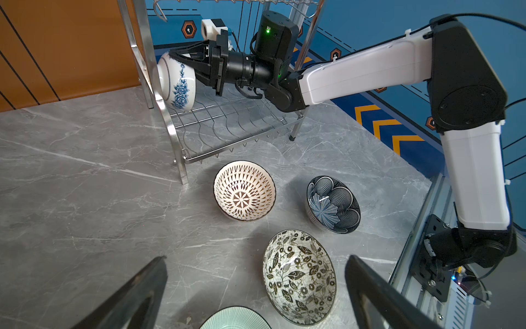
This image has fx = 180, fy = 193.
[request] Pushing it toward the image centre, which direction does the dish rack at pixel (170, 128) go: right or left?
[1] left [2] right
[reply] 2
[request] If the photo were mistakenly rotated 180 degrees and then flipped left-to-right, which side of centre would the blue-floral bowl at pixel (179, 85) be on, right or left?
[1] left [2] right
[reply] 1
